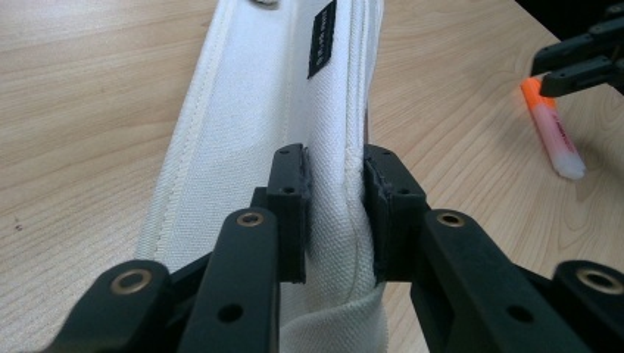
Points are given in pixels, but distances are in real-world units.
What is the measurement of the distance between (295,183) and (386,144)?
0.16 m

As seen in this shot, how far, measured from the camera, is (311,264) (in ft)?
0.31

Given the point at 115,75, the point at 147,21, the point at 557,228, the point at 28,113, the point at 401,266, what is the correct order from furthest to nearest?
the point at 557,228
the point at 147,21
the point at 115,75
the point at 28,113
the point at 401,266

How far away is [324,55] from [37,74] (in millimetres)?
151

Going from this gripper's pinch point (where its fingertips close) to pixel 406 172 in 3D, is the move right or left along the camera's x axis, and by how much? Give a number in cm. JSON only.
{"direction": "right", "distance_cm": 1.7}

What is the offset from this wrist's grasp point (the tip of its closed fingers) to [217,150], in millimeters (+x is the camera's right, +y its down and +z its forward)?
(-61, -16, 61)

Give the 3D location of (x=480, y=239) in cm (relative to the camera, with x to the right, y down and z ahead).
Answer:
(3.6, 1.3, 6.8)

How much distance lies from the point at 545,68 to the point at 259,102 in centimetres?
24.4

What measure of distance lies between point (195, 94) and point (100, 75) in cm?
5.1

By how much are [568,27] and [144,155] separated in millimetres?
607

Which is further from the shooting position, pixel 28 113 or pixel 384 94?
pixel 384 94

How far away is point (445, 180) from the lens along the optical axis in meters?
0.23

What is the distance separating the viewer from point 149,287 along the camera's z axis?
56mm

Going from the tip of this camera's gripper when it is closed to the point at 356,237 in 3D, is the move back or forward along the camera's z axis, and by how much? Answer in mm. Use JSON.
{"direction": "back", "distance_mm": 22}

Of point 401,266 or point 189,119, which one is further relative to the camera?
point 189,119

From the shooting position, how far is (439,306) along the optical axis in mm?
70

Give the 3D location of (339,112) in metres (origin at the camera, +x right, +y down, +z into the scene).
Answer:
(0.009, -0.022, 0.107)

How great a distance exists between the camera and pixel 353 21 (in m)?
0.13

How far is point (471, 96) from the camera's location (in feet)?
0.99

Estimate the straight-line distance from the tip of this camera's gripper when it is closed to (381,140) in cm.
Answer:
12.8

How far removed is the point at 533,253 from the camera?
22.9 centimetres

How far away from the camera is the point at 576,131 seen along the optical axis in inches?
13.51

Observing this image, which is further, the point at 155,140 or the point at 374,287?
the point at 155,140

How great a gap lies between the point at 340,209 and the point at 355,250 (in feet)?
0.04

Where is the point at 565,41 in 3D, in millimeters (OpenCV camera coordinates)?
(209, -111, 261)

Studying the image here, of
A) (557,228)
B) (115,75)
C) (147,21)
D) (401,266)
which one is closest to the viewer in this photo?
(401,266)

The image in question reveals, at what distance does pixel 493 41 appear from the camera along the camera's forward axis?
379 millimetres
